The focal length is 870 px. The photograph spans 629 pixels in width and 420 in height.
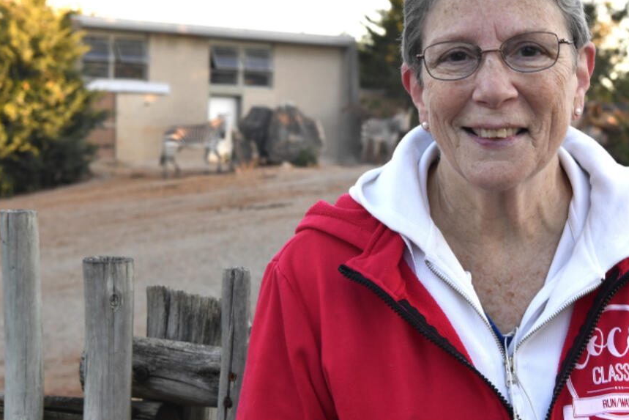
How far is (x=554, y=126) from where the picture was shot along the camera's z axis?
1.88 metres

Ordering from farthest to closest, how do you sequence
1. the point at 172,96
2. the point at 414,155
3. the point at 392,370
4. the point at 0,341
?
the point at 172,96 → the point at 0,341 → the point at 414,155 → the point at 392,370

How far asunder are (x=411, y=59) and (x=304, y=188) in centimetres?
1409

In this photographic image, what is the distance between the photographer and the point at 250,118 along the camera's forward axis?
21.6m

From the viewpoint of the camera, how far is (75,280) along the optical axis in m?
10.8

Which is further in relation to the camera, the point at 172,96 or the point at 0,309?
the point at 172,96

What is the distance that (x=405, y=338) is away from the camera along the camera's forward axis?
5.86ft

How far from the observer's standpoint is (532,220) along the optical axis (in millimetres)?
2055

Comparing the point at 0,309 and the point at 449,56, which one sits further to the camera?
the point at 0,309

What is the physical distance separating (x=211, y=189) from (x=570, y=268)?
1537 cm

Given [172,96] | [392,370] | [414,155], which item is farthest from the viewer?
[172,96]

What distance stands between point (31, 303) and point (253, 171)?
1689 cm

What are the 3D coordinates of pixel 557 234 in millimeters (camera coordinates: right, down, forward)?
(574, 57, 2057)

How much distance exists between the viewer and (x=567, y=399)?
1.77 m

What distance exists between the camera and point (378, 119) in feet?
80.2

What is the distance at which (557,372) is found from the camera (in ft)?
5.94

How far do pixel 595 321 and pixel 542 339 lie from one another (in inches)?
4.6

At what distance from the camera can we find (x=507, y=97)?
71.8 inches

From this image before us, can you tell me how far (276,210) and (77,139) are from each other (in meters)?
7.40

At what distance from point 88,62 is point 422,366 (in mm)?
23720

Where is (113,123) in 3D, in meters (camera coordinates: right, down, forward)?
(-5.49, -2.37, 23.86)

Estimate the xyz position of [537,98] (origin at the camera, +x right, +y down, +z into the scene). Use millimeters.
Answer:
(476, -237, 1852)

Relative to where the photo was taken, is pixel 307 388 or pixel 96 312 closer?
pixel 307 388
